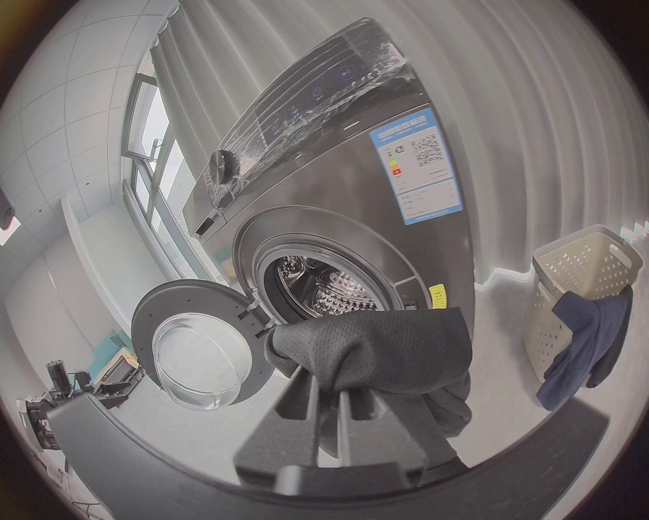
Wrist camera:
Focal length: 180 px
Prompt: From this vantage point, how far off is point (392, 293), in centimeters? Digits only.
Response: 26.1

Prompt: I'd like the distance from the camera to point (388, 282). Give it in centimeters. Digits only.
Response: 25.5

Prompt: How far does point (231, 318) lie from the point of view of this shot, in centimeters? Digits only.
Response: 41.5

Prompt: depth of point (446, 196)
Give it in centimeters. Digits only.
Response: 15.3

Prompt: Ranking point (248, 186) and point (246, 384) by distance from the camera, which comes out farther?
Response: point (246, 384)

